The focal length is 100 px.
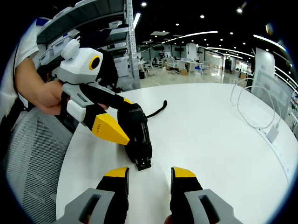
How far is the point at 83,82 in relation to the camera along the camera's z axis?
13.0 cm

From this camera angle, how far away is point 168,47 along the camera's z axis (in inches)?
179.28

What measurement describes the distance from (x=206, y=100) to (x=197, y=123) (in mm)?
168

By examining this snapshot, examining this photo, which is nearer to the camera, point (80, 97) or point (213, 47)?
point (80, 97)

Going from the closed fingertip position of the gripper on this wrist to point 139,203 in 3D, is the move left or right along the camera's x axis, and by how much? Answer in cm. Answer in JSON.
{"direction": "left", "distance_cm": 2.0}

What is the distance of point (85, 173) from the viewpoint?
14.3cm

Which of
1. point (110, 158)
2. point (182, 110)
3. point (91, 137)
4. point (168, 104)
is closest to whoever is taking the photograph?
point (110, 158)

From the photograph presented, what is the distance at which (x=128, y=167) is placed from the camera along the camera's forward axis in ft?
0.53

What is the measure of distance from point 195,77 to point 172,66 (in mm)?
1343

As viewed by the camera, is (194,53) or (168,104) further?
(194,53)

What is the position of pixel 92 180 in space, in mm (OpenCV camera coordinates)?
(-106, 115, 132)

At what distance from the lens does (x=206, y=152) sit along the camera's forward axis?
6.63 inches

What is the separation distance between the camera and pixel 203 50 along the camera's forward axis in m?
4.01

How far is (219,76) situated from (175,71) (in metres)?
2.22

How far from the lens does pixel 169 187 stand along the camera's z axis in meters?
0.12

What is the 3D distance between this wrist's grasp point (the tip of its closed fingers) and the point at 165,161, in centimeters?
5.0

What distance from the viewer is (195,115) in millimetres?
271

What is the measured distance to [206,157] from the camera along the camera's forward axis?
0.16m

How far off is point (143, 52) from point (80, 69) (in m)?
5.77

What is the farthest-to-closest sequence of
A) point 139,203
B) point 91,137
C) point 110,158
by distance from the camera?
point 91,137 > point 110,158 > point 139,203

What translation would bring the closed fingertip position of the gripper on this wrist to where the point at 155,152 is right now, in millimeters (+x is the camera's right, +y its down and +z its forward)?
(5, 4, 60)

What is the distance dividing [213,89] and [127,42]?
136.6 cm

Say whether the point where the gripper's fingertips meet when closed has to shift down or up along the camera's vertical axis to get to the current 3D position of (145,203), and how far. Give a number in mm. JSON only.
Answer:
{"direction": "down", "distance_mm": 63}

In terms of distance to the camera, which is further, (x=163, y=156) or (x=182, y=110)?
(x=182, y=110)

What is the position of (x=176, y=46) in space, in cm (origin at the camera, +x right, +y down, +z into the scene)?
(149.9, -421.7, 445.6)

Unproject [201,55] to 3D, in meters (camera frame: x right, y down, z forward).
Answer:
(2.850, -3.539, 4.142)

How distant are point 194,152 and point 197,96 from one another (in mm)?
288
